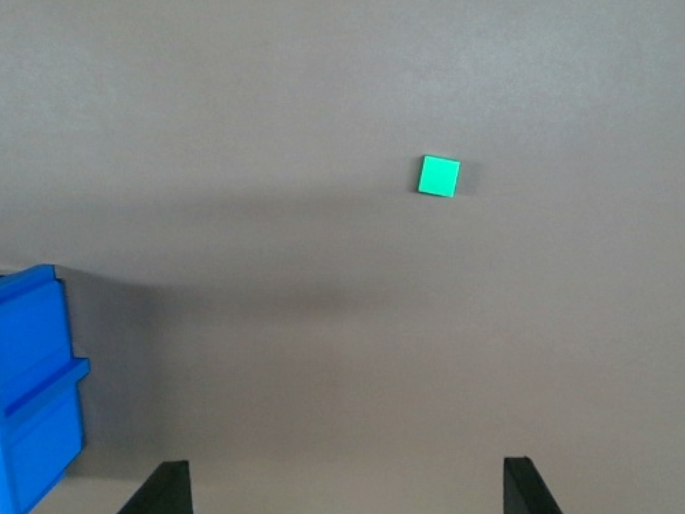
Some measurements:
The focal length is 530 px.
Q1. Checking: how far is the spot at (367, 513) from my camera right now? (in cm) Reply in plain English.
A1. Looks like 66 centimeters.

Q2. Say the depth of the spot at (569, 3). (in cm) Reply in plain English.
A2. Around 49 centimeters.

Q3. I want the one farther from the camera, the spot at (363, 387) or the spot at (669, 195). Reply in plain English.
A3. The spot at (363, 387) sits farther back.

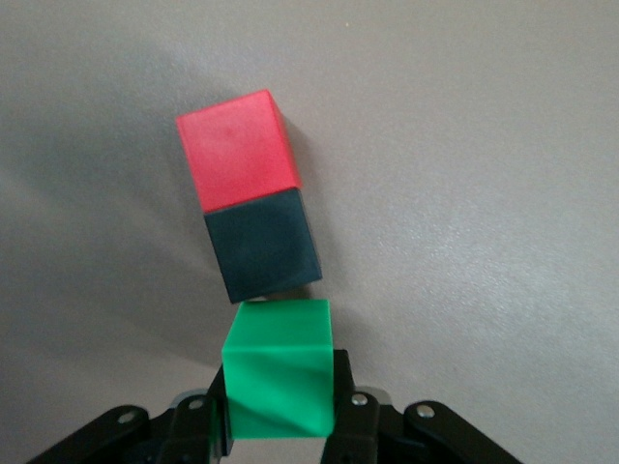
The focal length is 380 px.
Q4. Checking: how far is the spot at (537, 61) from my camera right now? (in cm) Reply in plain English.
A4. Looks like 16 centimeters.

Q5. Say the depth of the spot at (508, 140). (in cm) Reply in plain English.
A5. Around 16 centimeters.

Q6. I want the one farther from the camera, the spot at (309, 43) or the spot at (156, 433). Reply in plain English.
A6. The spot at (309, 43) sits farther back.

